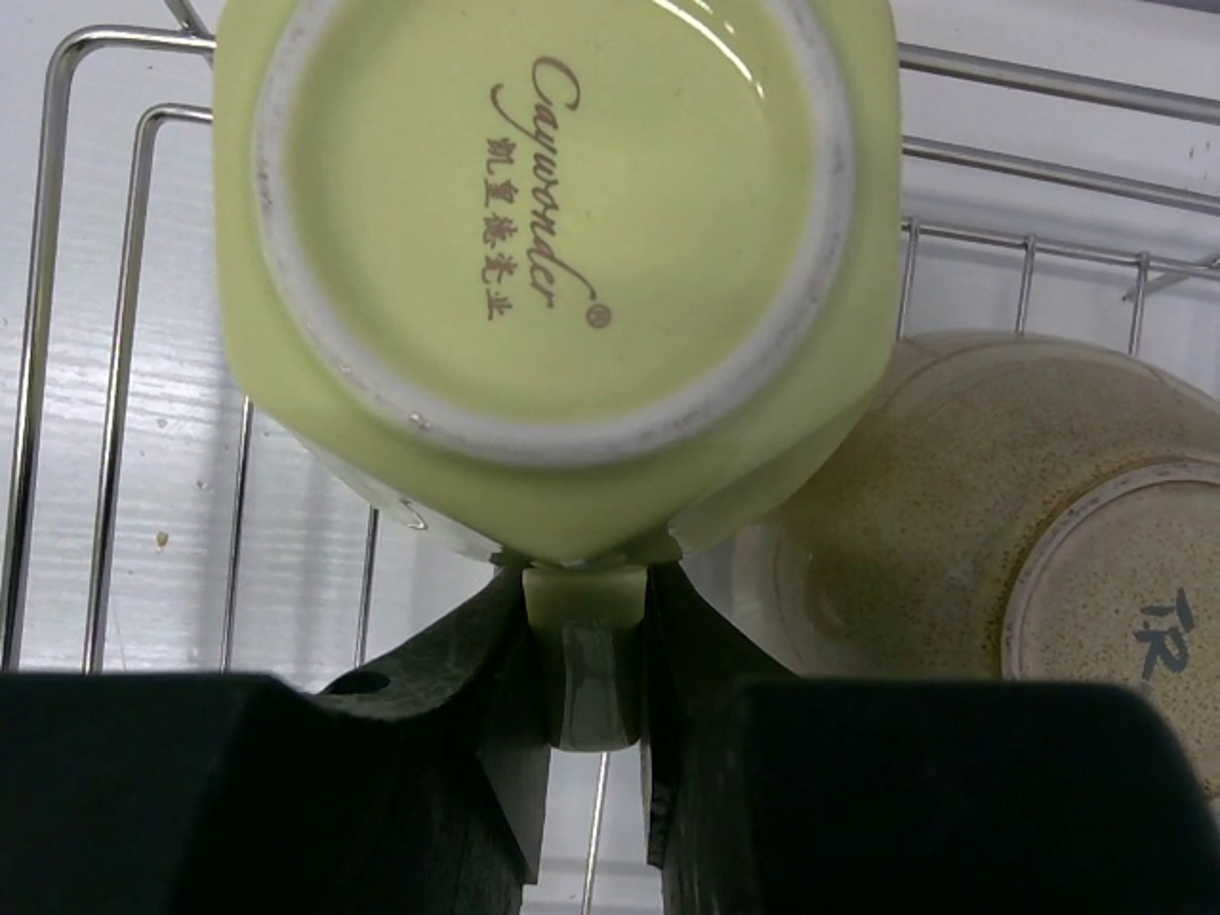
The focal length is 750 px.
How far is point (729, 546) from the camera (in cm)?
19.8
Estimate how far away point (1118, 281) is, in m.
0.209
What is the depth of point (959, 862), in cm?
2.9
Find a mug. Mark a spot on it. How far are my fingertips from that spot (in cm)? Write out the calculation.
Where the fingertips would meet: pixel (598, 546), depth ≈ 14.9 cm
Mug: pixel (557, 256), depth ≈ 7.9 cm
Forward = object depth - fingertip depth = 7.9 - 14.9 = -7.0 cm
Right of the fingertips ≈ -0.2 cm
Down from the fingertips ≈ -3.9 cm
Distance = √(forward² + right² + down²) = √((-7.0)² + (-0.2)² + (-3.9)²) = 8.0 cm
